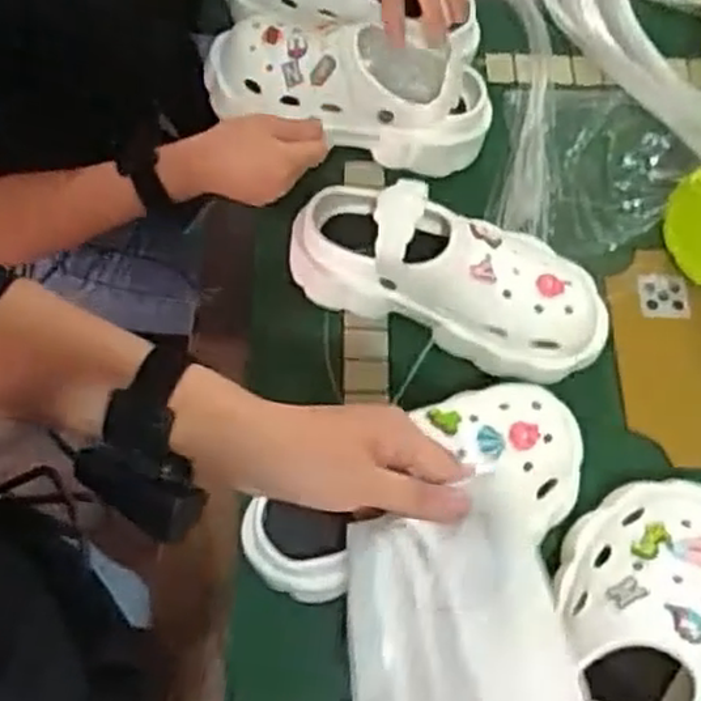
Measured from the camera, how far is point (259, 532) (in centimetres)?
64.5

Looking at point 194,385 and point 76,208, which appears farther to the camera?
point 76,208

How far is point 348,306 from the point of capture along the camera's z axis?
0.778m

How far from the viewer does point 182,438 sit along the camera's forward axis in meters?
0.444

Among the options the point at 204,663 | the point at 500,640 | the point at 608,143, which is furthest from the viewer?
the point at 608,143

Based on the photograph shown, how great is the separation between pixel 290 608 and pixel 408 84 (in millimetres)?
460

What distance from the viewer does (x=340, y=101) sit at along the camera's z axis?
80.5cm

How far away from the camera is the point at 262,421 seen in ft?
1.445

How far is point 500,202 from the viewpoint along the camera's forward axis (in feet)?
2.784

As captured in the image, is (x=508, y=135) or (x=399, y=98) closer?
(x=399, y=98)

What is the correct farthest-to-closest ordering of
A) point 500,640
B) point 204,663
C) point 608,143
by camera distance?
point 608,143
point 204,663
point 500,640

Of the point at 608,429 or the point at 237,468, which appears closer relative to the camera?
the point at 237,468

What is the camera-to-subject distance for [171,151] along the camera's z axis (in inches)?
28.40

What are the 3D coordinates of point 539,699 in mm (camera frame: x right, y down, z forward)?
(80, 148, 394)

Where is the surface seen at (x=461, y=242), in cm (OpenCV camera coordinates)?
(8.7, -8.7, 71.8)

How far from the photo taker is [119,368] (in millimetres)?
440

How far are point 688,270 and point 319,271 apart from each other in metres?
0.332

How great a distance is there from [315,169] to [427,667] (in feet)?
1.555

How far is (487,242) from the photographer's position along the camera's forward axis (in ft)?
2.416

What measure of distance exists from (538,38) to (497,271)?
0.365 metres

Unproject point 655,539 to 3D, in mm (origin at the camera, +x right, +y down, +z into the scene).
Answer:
(215, 133, 655)

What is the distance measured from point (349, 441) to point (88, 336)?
5.47 inches

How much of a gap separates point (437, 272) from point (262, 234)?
17.9 cm
